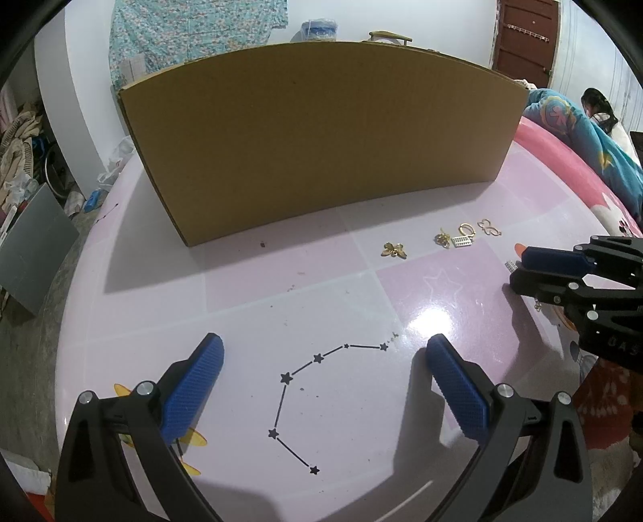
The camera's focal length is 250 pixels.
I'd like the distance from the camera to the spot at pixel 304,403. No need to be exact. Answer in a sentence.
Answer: The camera is separated from the spot at pixel 304,403 by 99 millimetres.
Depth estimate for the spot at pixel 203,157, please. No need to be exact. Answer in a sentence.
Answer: In camera coordinates, the spot at pixel 203,157 has a depth of 107 millimetres.
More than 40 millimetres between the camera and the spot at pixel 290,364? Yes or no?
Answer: Yes
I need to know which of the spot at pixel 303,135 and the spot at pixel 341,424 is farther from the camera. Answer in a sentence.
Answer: Of the spot at pixel 303,135 and the spot at pixel 341,424, the one sitting further away is the spot at pixel 303,135.
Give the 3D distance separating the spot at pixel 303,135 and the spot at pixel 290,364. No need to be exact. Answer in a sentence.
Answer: The spot at pixel 290,364 lies at a distance from the spot at pixel 303,135 of about 116 millimetres.
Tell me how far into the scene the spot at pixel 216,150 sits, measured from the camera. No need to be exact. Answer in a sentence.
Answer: The spot at pixel 216,150 has a depth from the camera of 107 millimetres.
